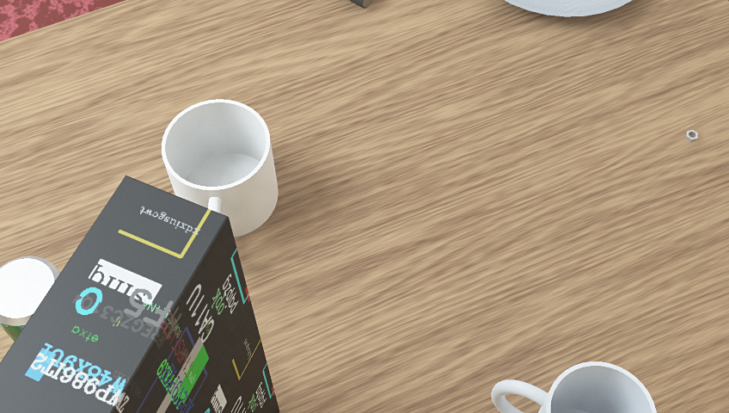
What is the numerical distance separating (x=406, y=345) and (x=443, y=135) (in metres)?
0.21

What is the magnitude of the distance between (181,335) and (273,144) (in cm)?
42.0

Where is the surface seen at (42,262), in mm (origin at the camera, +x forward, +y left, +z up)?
(661, 226, -39)

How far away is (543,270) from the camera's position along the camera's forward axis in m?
0.81

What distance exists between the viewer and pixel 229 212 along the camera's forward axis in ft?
2.57

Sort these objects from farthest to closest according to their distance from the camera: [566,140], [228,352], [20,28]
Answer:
[20,28] → [566,140] → [228,352]

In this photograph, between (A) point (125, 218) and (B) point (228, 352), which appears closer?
(A) point (125, 218)

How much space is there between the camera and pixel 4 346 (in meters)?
0.77

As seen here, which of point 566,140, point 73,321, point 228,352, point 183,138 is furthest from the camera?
point 566,140

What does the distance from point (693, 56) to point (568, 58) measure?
0.399ft

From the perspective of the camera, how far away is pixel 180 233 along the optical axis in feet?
1.52

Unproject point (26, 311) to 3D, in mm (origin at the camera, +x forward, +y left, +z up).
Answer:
(643, 231, -71)

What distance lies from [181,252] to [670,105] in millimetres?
586

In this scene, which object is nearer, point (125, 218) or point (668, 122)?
point (125, 218)

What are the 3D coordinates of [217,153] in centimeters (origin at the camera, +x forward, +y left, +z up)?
(85.8, 13.4, 4.8)

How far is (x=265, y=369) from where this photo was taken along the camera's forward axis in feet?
2.14

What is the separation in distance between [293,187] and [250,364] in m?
0.27

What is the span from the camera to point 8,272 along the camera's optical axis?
2.157 feet

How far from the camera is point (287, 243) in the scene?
0.82 metres

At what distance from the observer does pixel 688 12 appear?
946 millimetres

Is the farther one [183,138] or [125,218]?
[183,138]

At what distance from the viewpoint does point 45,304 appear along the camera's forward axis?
445 millimetres

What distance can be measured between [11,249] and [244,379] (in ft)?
1.04
